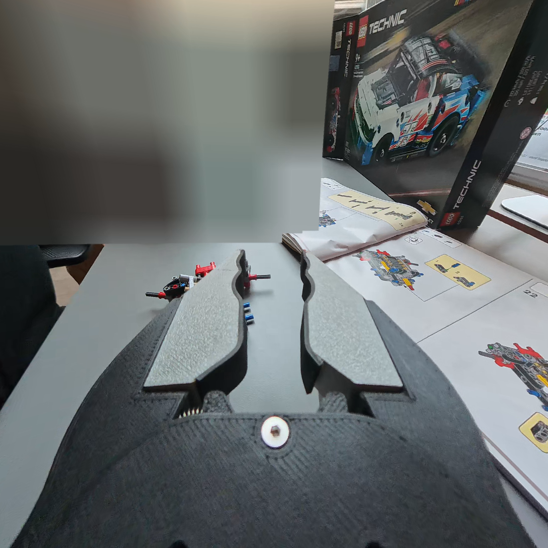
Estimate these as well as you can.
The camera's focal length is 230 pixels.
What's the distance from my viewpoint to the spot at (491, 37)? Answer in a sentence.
I'd say 0.220 metres.
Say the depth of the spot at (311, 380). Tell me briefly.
Somewhere near 0.076 metres.
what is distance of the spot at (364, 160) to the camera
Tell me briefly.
0.497 metres from the camera.
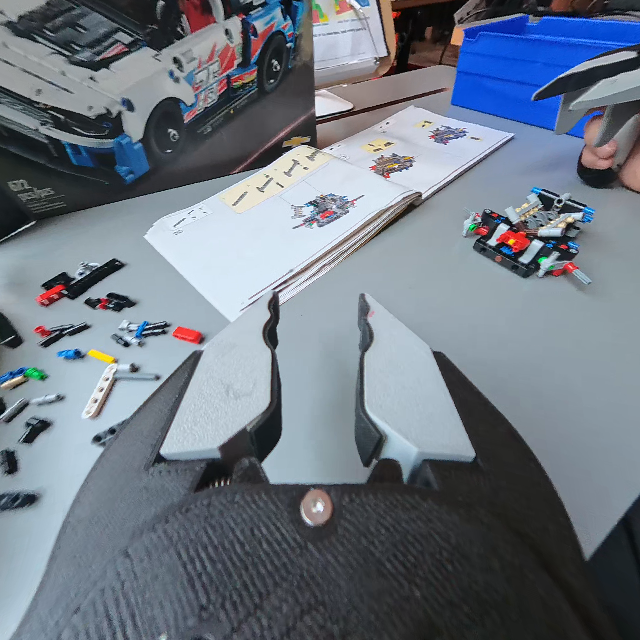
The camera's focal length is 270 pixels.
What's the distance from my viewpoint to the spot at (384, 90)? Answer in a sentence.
I'd say 0.606 metres.
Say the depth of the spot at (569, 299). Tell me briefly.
Somewhere near 0.229 metres.
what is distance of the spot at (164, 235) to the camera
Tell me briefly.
0.300 metres from the camera.
